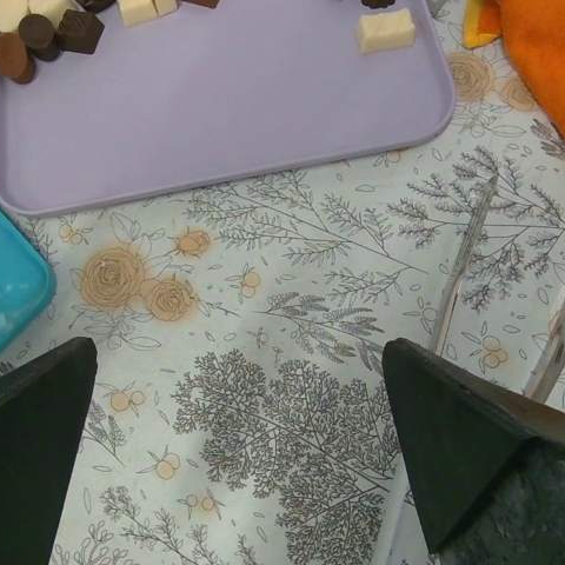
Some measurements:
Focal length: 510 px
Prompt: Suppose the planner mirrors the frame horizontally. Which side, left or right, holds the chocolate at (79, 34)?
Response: Right.

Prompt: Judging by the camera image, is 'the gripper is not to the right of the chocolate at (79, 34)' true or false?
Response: False.

